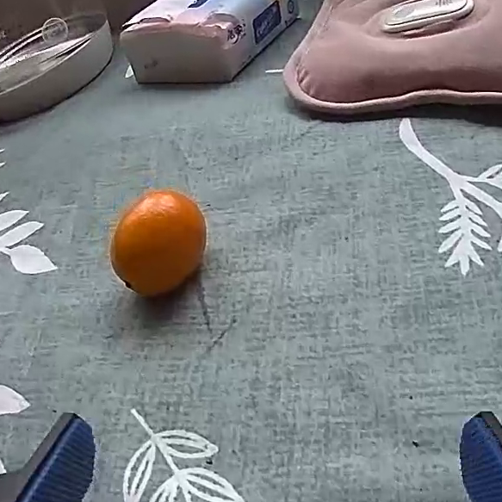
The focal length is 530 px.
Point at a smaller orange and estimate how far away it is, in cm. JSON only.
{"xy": [160, 233], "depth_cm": 20.2}
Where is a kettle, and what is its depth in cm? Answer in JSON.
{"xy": [17, 12], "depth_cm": 38.0}
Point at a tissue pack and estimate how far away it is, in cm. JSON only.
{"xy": [208, 27], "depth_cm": 32.7}
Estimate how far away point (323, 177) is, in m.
0.245
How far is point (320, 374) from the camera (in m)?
0.174
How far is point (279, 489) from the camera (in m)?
0.148
